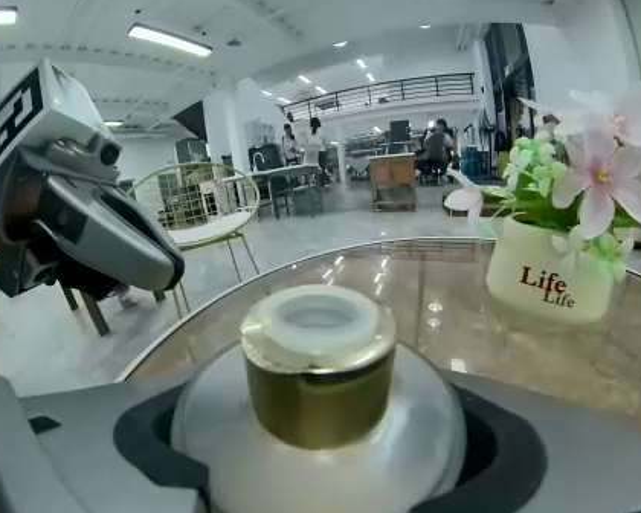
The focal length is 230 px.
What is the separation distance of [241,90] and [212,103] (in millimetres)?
702

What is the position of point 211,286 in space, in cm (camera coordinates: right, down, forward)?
(-79.9, 21.8, 159.6)

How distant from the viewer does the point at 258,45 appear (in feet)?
9.460

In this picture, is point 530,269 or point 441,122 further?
point 441,122

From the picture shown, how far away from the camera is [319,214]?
380.7cm

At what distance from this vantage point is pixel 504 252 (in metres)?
0.192

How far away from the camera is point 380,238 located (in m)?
2.089

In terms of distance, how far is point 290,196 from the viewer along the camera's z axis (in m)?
4.301

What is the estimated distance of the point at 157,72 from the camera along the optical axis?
2812 millimetres

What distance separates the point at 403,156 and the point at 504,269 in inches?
121.32

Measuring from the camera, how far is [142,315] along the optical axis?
124.4 centimetres

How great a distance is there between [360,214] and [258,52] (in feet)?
10.688

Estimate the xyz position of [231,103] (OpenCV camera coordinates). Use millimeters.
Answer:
(-1722, -2964, 3831)

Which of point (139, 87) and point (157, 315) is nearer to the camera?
point (157, 315)

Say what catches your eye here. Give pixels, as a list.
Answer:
- gold collar (322, 403)

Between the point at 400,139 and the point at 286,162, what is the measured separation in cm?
230.0

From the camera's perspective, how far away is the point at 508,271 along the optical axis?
19.0cm

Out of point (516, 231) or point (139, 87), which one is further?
point (139, 87)
